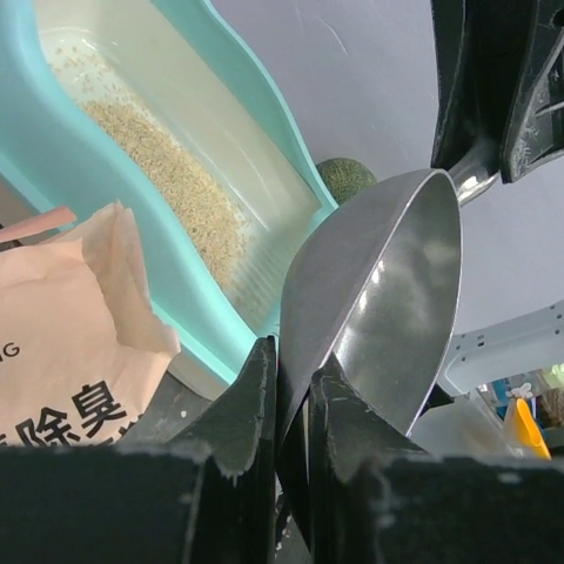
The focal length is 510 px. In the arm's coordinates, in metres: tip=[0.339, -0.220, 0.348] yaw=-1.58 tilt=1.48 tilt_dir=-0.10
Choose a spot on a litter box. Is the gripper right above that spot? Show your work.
Litter box: pixel (11, 61)
Spot straight below the gripper: (79, 444)
Offset right in the image ~ -0.091 m
Offset up in the image ~ 0.243 m
Image right, in the arm's axes = (cos(yaw), sin(yaw)) = (cos(-1.58), sin(-1.58)) = (-0.009, -1.000)
Image up, in the arm's axes = (-sin(yaw), cos(yaw)) = (1.000, -0.009)
Move = offset right * image right + offset up * image up = -0.091 * (-0.009, -1.000) + 0.243 * (1.000, -0.009) = (0.244, 0.089) m
Target = tip + move = (0.339, -0.220) + (0.244, 0.089) = (0.583, -0.131) m
Length of the move = sqrt(0.244**2 + 0.089**2) = 0.260 m
Lined up (within 0.02 m)? 0.260 >= 0.02, so no
